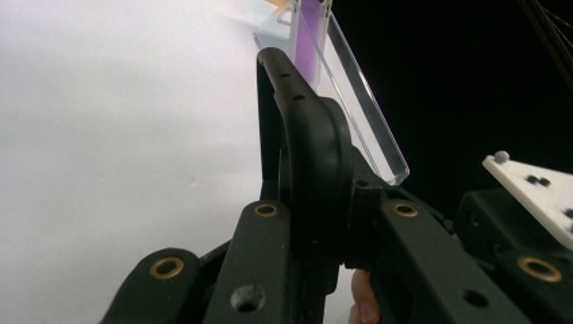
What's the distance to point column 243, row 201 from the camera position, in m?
Somewhere near 0.264 m.
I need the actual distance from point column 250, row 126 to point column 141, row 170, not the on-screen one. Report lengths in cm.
Roughly 13.0 cm in a straight line.
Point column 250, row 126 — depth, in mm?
About 311 mm from the camera.
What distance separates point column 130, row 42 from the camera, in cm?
Roughly 24.3 cm from the viewpoint.
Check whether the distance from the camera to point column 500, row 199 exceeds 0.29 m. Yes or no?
No.
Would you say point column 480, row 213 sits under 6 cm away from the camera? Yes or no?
No.
